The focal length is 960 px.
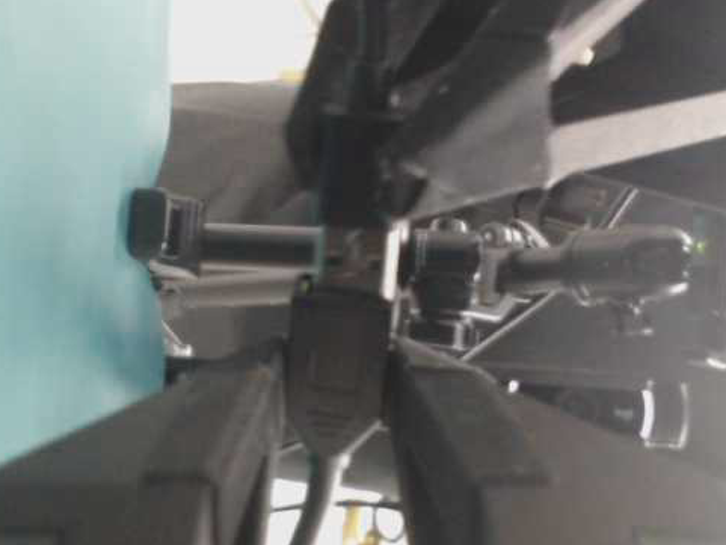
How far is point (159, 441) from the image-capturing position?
90 millimetres

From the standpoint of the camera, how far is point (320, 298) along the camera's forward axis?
0.512ft

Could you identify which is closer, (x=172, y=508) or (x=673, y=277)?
(x=172, y=508)

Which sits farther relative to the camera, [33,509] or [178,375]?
[178,375]

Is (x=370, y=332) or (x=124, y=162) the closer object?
(x=370, y=332)

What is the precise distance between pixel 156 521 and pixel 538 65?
0.289 ft

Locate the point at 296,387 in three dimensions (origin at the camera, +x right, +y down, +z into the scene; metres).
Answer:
(-0.011, 0.019, 0.157)

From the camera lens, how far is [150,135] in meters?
0.513

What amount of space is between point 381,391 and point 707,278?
337mm

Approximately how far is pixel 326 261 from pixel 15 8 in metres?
0.294

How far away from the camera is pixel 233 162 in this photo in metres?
1.007

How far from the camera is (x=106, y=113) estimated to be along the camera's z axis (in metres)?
0.469

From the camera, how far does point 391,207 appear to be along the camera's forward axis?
0.158 m

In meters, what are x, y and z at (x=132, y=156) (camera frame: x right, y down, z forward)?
(-0.120, -0.060, 0.494)

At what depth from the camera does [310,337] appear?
0.156m

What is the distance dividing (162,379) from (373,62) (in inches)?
15.67

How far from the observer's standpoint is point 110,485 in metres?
0.080

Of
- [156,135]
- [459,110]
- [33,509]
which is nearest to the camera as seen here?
[33,509]

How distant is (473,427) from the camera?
9.9cm

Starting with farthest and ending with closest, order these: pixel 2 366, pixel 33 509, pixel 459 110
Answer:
pixel 2 366 > pixel 459 110 > pixel 33 509

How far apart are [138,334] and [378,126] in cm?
36.7

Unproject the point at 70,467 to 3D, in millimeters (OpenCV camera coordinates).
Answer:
(-26, 17, 83)

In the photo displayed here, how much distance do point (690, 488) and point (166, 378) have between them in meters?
0.447
